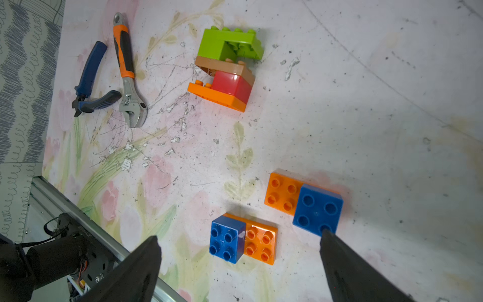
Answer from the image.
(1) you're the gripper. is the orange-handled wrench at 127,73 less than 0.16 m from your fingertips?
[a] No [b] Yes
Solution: a
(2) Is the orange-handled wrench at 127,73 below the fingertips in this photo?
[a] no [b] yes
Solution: a
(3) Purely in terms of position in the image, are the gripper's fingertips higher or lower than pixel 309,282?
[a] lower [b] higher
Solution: b
